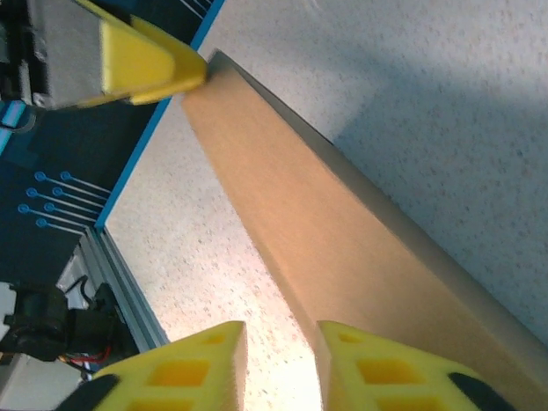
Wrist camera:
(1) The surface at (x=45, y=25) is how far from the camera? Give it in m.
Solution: Roughly 0.17 meters from the viewpoint.
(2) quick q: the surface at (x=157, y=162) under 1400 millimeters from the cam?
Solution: Yes.
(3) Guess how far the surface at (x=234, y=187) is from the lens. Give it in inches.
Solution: 7 inches, roughly.
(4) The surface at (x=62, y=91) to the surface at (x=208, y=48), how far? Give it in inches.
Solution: I get 21 inches.
